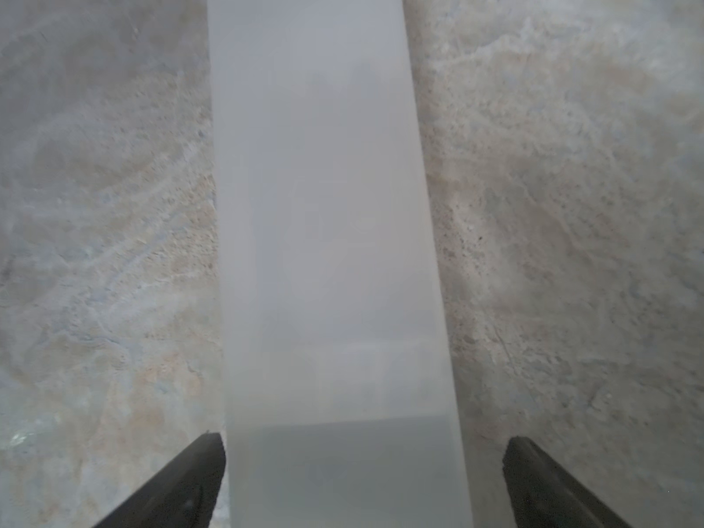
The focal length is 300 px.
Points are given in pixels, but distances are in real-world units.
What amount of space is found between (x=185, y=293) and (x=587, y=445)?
0.537 feet

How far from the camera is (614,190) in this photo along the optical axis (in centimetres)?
11.0

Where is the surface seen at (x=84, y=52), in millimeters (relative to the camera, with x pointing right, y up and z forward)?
(-136, 101, 161)

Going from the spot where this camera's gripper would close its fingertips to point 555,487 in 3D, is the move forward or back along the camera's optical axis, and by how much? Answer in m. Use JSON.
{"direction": "back", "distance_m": 0.026}

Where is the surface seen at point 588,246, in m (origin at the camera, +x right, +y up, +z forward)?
(0.090, 0.006, 0.108)

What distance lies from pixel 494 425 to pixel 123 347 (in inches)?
6.04

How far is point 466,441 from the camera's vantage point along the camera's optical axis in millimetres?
103

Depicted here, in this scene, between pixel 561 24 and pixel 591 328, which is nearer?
pixel 591 328

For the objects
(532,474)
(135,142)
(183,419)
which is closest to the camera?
(532,474)

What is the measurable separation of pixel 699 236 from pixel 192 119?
21.3 cm

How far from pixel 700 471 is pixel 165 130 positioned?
0.801ft

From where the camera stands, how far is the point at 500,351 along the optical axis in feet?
0.349

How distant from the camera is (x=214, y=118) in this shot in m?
0.125

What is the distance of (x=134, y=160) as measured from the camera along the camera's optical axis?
0.146 meters

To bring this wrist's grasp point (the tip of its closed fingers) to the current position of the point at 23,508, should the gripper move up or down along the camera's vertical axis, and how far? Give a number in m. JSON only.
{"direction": "down", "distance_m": 0.041}

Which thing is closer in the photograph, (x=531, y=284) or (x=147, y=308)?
(x=531, y=284)

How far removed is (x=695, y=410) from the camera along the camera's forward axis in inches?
3.69

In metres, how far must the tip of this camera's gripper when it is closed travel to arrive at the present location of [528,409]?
0.059

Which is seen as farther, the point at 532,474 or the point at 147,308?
the point at 147,308

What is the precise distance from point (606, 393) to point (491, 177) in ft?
0.276

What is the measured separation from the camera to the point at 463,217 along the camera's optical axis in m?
0.117

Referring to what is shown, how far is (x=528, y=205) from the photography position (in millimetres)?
114

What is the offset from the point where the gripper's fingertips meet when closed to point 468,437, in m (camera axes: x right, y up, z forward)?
(0.037, -0.005, 0.009)

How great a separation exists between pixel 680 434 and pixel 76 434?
230mm

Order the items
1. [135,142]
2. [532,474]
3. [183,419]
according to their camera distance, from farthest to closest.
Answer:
[135,142]
[183,419]
[532,474]

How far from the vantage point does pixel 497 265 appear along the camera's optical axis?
11.2 cm

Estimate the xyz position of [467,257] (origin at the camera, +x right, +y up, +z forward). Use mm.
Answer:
(46, 2, 114)
